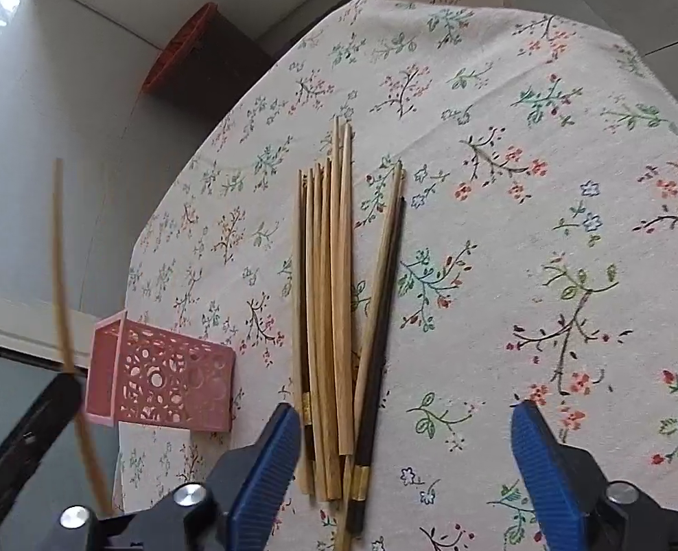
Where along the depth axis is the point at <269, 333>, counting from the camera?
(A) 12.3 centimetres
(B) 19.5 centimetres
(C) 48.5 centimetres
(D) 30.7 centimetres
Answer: (D)
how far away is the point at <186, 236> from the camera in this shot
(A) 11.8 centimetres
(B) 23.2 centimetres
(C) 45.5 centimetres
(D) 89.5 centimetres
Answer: (C)
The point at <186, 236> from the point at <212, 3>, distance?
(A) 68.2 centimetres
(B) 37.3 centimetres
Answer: (A)
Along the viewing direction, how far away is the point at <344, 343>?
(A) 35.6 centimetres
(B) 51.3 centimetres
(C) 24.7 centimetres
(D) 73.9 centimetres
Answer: (C)
